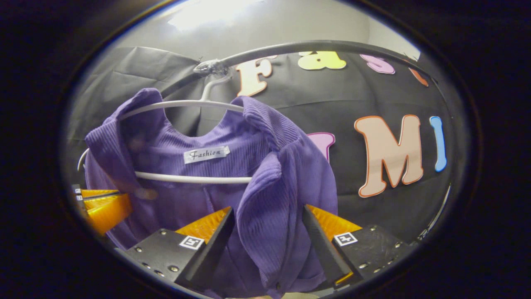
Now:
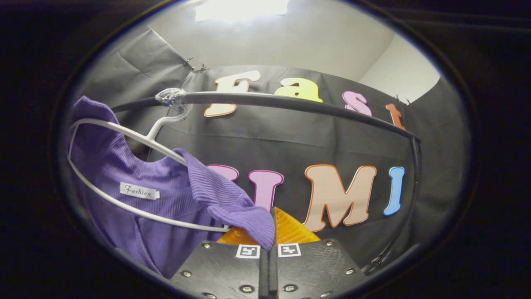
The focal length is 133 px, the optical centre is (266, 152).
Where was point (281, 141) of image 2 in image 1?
[321, 102]
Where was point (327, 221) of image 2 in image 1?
[387, 180]
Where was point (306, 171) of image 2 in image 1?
[356, 125]
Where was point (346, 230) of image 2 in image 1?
[405, 190]
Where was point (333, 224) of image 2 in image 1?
[393, 183]
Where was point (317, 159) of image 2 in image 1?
[362, 113]
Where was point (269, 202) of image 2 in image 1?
hidden
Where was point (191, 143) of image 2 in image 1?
hidden
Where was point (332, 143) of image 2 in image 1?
[370, 96]
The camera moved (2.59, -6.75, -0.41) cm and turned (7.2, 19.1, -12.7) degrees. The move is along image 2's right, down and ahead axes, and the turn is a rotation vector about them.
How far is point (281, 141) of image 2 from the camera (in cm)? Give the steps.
In image 1: (321, 102)
Lens distortion: too large to triangulate
Depth by eye ≈ 49.3 cm
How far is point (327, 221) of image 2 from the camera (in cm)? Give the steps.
In image 1: (387, 180)
Lens distortion: too large to triangulate
Depth by eye ≈ 39.6 cm
